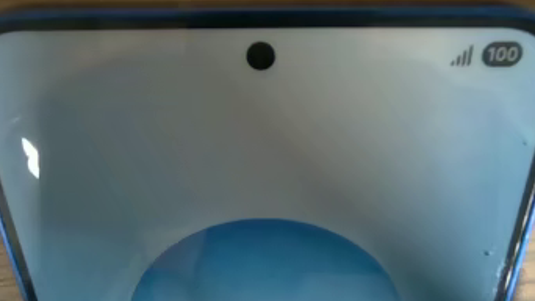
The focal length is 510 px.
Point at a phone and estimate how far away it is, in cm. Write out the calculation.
Pixel: (263, 168)
Edge pixels: (5, 242), (524, 242)
Apparent span = 524 - 5 = 519 px
Real span ≈ 7.3 cm
Depth = focal length * real span / apparent span = 510 * 7.3 / 519 = 7.2 cm
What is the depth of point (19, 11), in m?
0.132
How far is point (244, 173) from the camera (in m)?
0.066
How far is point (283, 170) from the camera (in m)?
0.066
